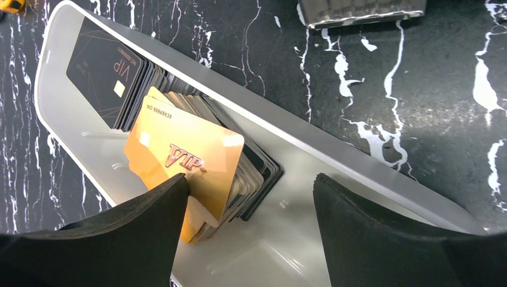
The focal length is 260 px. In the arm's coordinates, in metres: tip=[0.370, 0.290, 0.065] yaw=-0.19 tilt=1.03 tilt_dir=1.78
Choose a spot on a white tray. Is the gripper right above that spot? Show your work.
White tray: pixel (265, 252)
Where the gripper would land: (240, 176)
Gap right in the picture ≈ -0.010 m, ignoring height (the point only appears right of the landing spot because of the viewpoint)
Gap up in the picture ≈ -0.059 m
Picture right, in the arm's axes = (cos(yaw), sin(yaw)) = (cos(-0.19), sin(-0.19)) = (0.982, -0.189)
Picture up, in the arm's axes = (-sin(yaw), cos(yaw)) = (0.189, 0.982)
Move = gap right × picture right + gap up × picture up = -0.010 × (0.982, -0.189) + (-0.059) × (0.189, 0.982) = (-0.021, -0.056) m
New position = tip + move = (0.370, 0.290) + (-0.021, -0.056) = (0.349, 0.234) m
Length of the move = √((-0.021)² + (-0.056)²) = 0.060 m
Lined up (within 0.02 m)? 0.060 ≥ 0.02, so no
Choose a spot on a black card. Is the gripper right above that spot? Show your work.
Black card: pixel (104, 65)
Where the gripper would land: (240, 176)
Gap right in the picture ≈ -0.103 m
Gap up in the picture ≈ 0.079 m
Picture right, in the arm's axes = (cos(yaw), sin(yaw)) = (cos(-0.19), sin(-0.19)) = (0.982, -0.189)
Picture up, in the arm's axes = (-sin(yaw), cos(yaw)) = (0.189, 0.982)
Move = gap right × picture right + gap up × picture up = -0.103 × (0.982, -0.189) + 0.079 × (0.189, 0.982) = (-0.086, 0.097) m
New position = tip + move = (0.370, 0.290) + (-0.086, 0.097) = (0.284, 0.387) m
Length of the move = √((-0.086)² + 0.097²) = 0.130 m
Lined up (within 0.02 m)? 0.130 ≥ 0.02, so no
